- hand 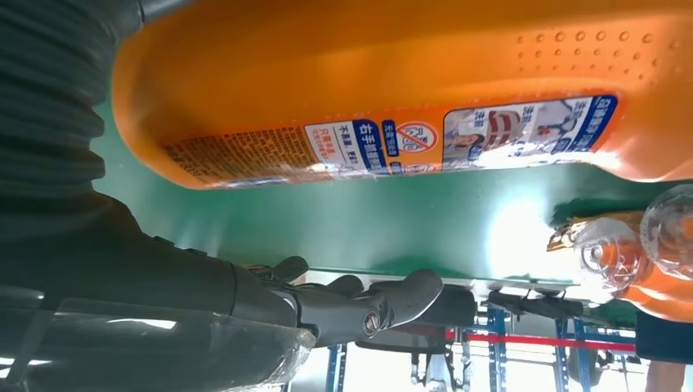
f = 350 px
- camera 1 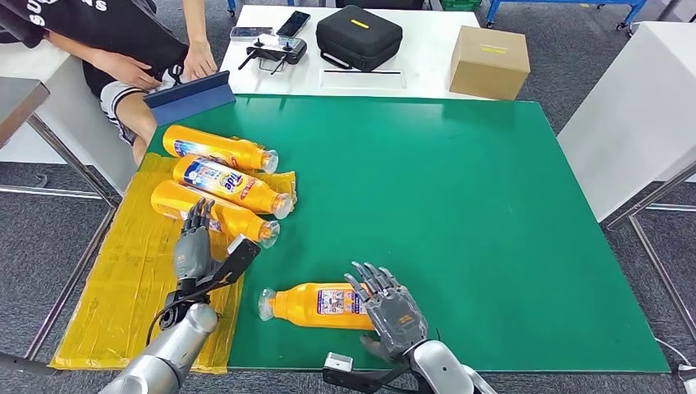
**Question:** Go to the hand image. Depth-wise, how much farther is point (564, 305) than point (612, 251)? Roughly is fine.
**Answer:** 54 centimetres more distance.

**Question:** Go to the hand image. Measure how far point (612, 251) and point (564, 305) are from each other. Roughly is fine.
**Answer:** Roughly 65 centimetres in a straight line.

